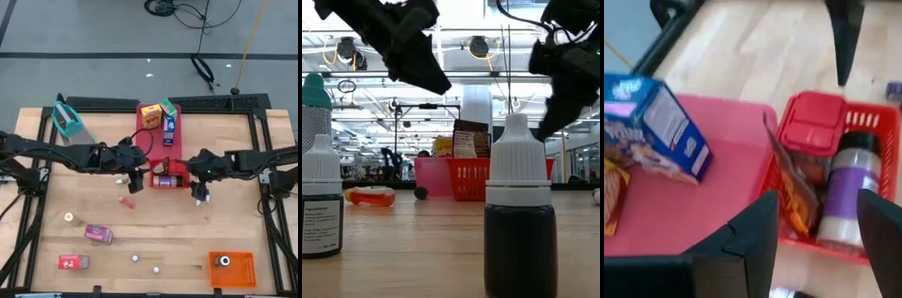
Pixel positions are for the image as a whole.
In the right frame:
* **fingertips → the red lidded box seen at (812, 131):** 121 millimeters
* **the brown packet seen at (797, 184) lateral offset:** left by 6 millimeters
* **the purple-labelled jar seen at (849, 180) horizontal offset from tool tip:** right by 42 millimeters
* **gripper advance to level with the purple-labelled jar seen at (849, 180):** 120 millimeters
